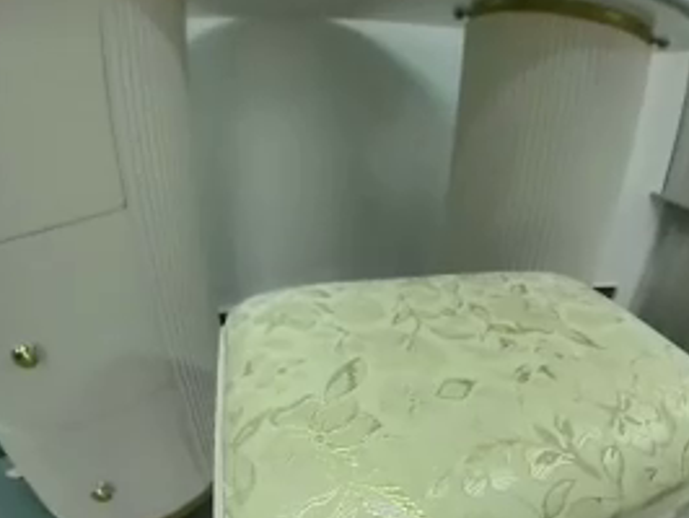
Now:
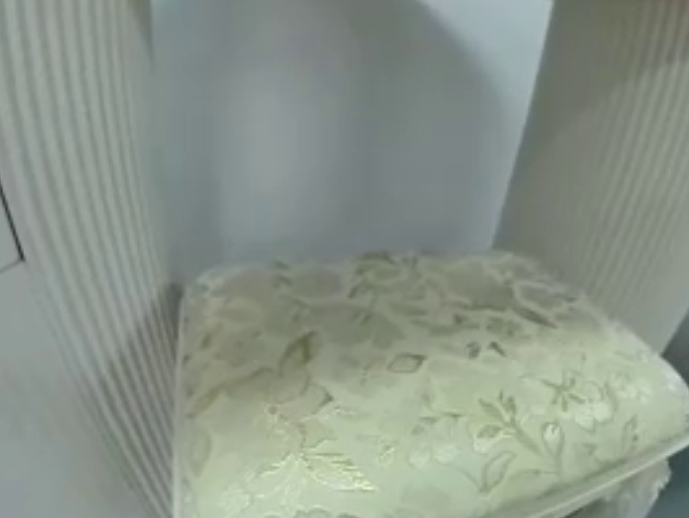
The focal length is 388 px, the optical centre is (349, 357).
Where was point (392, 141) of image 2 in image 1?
[358, 150]
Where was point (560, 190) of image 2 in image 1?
[470, 162]
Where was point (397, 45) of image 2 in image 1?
[355, 75]
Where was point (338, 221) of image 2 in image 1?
[320, 218]
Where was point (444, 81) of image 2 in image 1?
[395, 100]
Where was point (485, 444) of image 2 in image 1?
moved
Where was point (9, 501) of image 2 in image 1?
[81, 379]
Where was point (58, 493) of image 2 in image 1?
[116, 378]
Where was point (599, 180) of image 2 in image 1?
[493, 149]
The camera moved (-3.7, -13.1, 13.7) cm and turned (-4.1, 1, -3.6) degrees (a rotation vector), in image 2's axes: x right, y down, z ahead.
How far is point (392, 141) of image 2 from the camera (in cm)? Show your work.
Same point in image 1: (358, 150)
Lens distortion: too large to triangulate
Estimated depth ≈ 61.9 cm
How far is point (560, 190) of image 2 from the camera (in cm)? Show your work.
Same point in image 1: (470, 162)
Lens distortion: too large to triangulate
Estimated depth ≈ 35.9 cm
